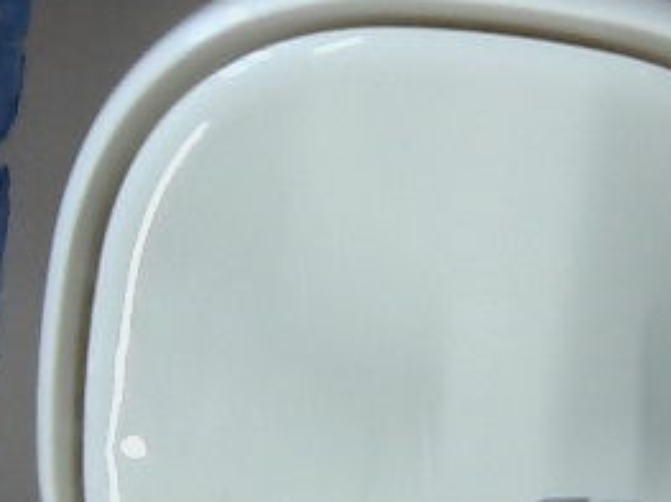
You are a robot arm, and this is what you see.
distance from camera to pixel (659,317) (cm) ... 19
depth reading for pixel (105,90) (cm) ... 30
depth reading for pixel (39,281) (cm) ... 32
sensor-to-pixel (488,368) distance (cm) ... 19
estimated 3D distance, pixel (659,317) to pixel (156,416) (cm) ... 8
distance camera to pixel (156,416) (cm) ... 20
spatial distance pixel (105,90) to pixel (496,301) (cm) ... 14
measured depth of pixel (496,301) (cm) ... 19
